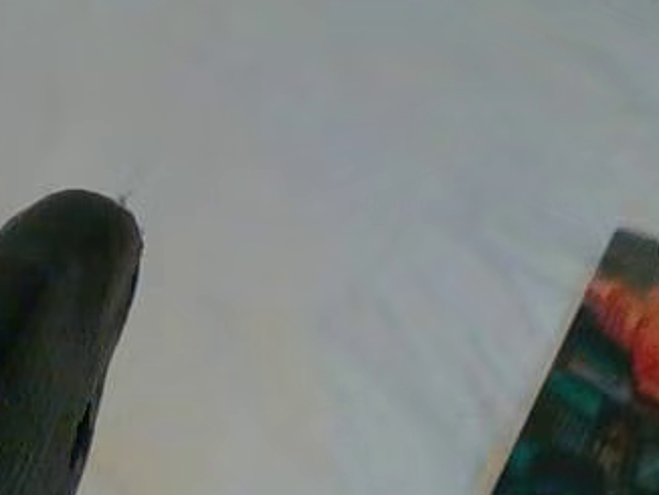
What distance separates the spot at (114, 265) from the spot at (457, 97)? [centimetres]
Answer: 48.4 centimeters
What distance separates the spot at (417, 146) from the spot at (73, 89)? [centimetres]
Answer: 21.7 centimeters
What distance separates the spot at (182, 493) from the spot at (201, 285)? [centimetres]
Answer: 10.9 centimeters
